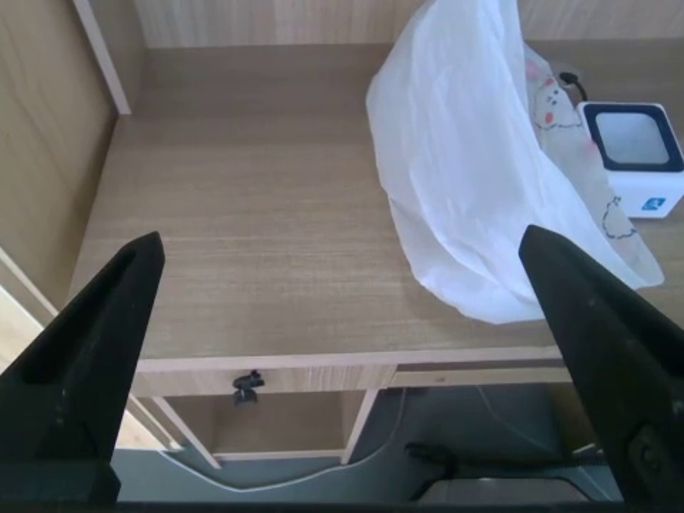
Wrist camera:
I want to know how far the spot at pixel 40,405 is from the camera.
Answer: 71 mm
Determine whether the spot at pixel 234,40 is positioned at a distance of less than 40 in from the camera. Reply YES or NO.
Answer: YES
